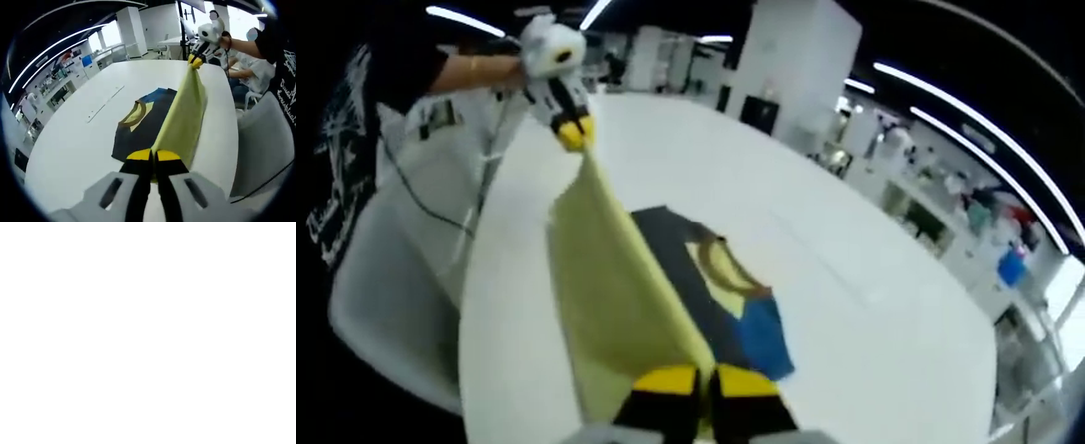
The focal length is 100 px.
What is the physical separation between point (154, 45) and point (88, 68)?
12.451 ft

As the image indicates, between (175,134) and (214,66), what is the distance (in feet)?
2.27

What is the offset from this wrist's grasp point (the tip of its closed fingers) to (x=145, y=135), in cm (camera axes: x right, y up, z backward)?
(-1.8, -3.0, -16.5)

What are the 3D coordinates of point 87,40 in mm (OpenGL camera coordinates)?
(-4423, 4671, -4235)

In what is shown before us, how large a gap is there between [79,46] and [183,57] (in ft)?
22.89

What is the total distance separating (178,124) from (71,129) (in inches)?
20.43

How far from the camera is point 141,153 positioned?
97 mm

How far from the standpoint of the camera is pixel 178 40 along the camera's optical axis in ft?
6.48

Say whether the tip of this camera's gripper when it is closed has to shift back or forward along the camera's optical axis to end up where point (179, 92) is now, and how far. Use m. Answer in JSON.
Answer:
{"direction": "forward", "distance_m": 0.060}

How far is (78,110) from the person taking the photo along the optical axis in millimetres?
475

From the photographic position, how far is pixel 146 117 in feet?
1.12

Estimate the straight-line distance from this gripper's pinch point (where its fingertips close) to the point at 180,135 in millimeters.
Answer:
69

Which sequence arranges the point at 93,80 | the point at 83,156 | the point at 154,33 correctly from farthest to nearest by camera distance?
the point at 154,33 > the point at 93,80 > the point at 83,156

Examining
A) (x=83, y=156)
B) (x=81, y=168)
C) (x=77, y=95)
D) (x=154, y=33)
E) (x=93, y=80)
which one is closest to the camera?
(x=81, y=168)

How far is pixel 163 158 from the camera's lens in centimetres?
9.0

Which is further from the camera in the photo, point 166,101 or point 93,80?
point 93,80

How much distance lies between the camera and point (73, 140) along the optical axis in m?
0.32

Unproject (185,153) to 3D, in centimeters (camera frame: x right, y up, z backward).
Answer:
(6.8, -9.2, -17.6)

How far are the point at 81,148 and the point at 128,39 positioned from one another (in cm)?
477.3

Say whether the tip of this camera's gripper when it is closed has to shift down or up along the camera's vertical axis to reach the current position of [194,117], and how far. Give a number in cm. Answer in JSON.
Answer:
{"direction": "up", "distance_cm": 2.7}

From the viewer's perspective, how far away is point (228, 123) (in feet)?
0.84

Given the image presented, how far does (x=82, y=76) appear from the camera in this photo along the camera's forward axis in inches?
69.98

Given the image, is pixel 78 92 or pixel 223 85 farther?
pixel 78 92

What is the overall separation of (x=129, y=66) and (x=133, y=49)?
137.97 inches

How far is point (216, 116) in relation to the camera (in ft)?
0.94

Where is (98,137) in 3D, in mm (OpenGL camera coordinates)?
(-202, -107, -317)

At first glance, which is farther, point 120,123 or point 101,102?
point 101,102
